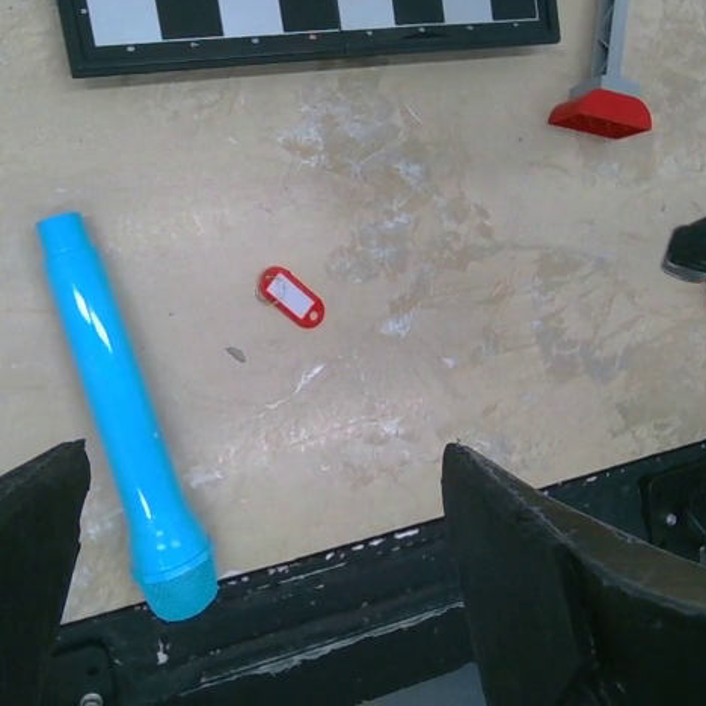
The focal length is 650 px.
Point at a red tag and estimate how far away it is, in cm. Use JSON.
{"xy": [282, 290], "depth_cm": 40.6}
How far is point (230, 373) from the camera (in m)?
0.405
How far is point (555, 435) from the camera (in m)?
0.486
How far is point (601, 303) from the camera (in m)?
0.489
